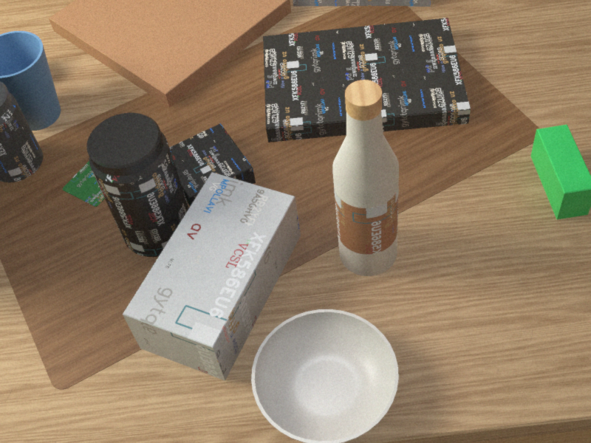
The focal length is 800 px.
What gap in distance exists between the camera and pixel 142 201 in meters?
0.778

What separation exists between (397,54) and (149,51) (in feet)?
1.025

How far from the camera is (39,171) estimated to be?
948mm

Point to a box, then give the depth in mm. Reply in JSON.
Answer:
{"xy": [215, 275], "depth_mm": 756}

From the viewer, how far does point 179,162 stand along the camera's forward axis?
2.951 feet

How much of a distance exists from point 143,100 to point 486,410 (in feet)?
1.832

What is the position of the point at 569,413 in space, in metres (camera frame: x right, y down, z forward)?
(0.245, 0.171, 0.719)

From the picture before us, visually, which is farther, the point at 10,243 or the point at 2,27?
the point at 2,27

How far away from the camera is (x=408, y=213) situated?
86.5 centimetres

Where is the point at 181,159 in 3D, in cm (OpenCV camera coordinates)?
(-12.8, -6.9, 90.1)

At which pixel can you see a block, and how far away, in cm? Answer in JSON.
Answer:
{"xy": [562, 171], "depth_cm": 82.2}

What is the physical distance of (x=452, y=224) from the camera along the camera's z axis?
2.795ft

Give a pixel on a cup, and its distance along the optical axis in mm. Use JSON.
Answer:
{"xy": [30, 80], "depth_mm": 922}

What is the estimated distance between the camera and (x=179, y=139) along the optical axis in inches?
37.74

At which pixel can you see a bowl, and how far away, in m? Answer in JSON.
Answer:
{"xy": [324, 376], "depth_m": 0.756}

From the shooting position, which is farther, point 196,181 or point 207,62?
point 207,62

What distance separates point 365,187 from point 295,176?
0.693 ft

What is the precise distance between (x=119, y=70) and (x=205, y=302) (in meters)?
0.418

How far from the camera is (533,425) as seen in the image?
2.353 ft

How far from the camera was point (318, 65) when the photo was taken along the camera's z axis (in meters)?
0.979
